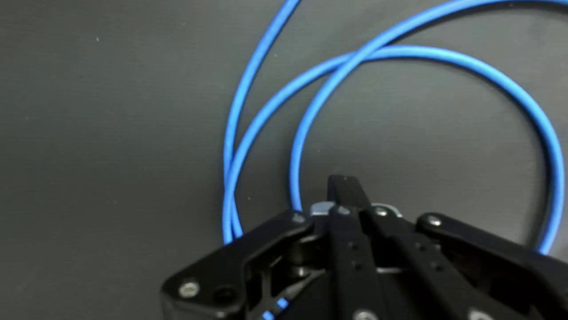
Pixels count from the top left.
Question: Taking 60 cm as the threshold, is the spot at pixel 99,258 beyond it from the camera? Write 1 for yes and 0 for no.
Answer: 0

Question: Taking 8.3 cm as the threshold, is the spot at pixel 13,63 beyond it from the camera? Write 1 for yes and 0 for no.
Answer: 1

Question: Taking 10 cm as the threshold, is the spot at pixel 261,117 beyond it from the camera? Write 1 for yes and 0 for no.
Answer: 1

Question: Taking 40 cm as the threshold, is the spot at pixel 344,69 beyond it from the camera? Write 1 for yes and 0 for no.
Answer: 0

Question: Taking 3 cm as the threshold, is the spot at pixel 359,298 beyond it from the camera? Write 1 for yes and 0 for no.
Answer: 1

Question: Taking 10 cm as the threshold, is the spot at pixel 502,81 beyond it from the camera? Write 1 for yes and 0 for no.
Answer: 1

